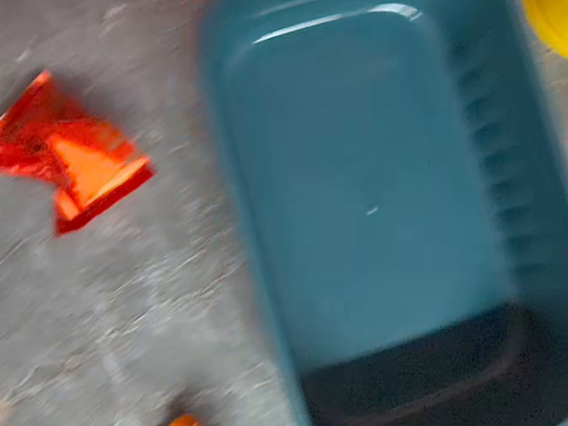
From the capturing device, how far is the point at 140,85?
31.9 centimetres

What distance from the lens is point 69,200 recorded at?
269mm

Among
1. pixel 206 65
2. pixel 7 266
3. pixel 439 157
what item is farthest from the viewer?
pixel 439 157

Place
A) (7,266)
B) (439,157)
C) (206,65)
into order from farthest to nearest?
(439,157) → (7,266) → (206,65)

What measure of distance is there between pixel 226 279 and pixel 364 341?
0.084m

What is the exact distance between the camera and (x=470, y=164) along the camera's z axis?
34.0cm

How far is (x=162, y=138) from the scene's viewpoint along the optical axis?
0.319 meters

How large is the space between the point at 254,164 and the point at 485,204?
0.139 m

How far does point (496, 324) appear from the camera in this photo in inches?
13.22

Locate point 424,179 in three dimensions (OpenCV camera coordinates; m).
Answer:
(0.082, -0.019, 0.336)

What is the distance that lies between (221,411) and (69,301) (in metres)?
0.099

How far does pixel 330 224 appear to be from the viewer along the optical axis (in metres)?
0.326

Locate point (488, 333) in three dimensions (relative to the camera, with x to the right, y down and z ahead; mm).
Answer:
(119, 65, 335)

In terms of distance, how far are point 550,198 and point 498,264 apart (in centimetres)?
5.8

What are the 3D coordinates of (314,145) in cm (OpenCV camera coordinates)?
(1.7, -3.6, 32.8)

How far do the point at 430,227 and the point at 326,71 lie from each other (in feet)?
0.341

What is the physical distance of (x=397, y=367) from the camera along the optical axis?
0.326m

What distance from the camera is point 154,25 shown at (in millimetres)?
323

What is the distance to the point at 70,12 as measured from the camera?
0.316 meters

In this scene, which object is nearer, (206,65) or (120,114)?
(206,65)

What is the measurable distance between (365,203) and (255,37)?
0.108m

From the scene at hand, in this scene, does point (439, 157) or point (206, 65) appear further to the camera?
point (439, 157)
